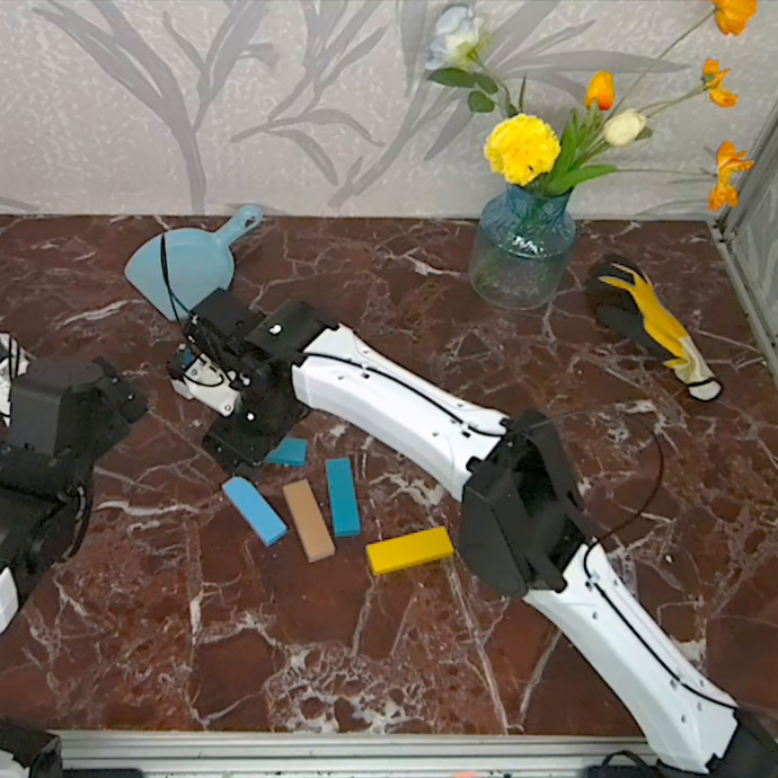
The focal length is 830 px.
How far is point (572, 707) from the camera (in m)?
0.810
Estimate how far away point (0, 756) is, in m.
0.643
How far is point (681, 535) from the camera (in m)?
0.929
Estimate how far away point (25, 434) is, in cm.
59.3
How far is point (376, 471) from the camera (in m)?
0.979
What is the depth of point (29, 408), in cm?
58.9
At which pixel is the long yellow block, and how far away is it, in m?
(387, 554), 0.911 m
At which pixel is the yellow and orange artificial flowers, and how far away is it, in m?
(544, 133), 0.892 m
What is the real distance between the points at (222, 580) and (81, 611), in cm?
15.1
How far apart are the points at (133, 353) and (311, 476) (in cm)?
29.6
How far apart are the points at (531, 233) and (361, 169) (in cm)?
28.4
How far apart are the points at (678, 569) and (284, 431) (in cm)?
45.7
